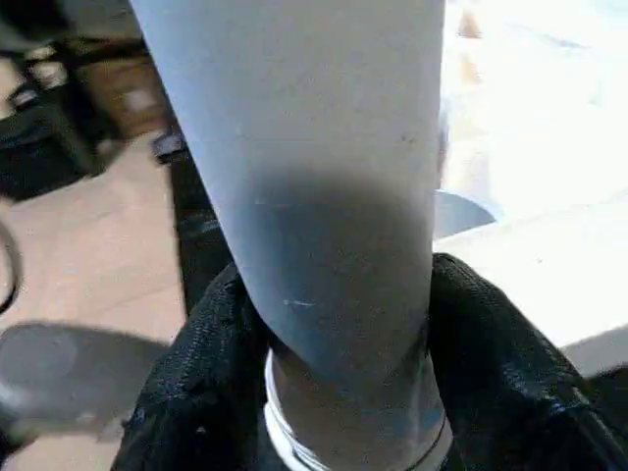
What is the depth value of the spot at (329, 211)?
[a] 6 centimetres [b] 10 centimetres
=> a
Estimate depth: the spot at (328, 237).
[a] 6 centimetres [b] 2 centimetres [c] 4 centimetres
=> a
